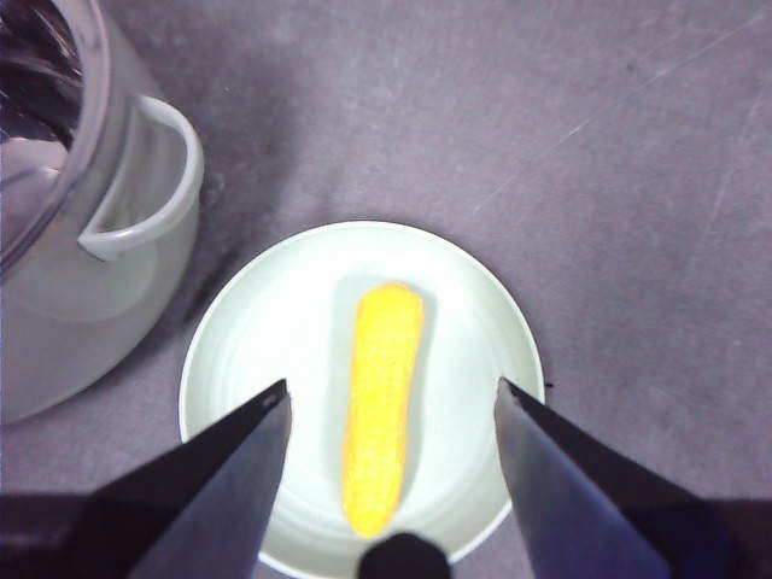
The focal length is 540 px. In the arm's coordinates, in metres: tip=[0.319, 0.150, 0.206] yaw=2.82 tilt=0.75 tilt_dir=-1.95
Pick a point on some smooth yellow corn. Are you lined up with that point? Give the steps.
Smooth yellow corn: at (390, 314)
Going straight down, the gripper lands at: (375, 451)
Error right in the image ≈ 0.005 m
Error up in the image ≈ 0.072 m
Image right, in the arm's axes = (cos(yaw), sin(yaw)) = (cos(2.82), sin(2.82)) = (-0.949, 0.316)
Image up, in the arm's axes = (-sin(yaw), cos(yaw)) = (-0.316, -0.949)
Move = error right × image right + error up × image up = 0.005 × (-0.949, 0.316) + 0.072 × (-0.316, -0.949) = (-0.027, -0.067) m
New position = tip + move = (0.319, 0.150) + (-0.027, -0.067) = (0.292, 0.083) m
Length of the move = √((-0.027)² + (-0.067)²) = 0.072 m
Lined up (within 0.02 m)? 0.072 ≥ 0.02, so no
